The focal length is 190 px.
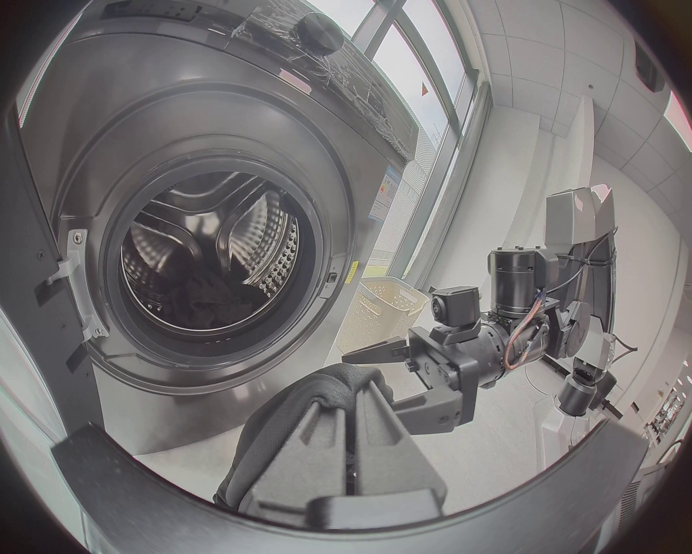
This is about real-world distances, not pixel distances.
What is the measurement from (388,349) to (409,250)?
1.979 m

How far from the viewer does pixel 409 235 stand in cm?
199.4

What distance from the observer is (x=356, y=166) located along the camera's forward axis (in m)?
0.273

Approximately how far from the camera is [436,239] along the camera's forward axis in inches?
80.27

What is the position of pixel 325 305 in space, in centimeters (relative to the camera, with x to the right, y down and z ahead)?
(-4.3, 6.4, 41.1)

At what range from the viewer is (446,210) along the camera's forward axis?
191.6 cm

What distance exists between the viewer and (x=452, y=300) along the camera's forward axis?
0.141 metres

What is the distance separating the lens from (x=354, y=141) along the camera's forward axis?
0.242 m

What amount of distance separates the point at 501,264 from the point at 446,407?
0.130 metres

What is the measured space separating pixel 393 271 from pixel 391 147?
6.310 ft

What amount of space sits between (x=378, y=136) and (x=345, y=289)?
0.311m

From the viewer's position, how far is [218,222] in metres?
0.404

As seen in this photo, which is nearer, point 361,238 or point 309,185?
point 309,185

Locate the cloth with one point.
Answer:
[289,410]

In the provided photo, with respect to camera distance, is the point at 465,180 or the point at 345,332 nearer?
the point at 345,332

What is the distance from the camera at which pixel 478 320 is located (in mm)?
143

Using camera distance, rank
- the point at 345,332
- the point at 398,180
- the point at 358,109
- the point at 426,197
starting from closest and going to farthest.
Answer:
the point at 358,109
the point at 398,180
the point at 345,332
the point at 426,197

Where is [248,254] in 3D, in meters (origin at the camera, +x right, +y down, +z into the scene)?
(-0.302, -0.071, 0.545)
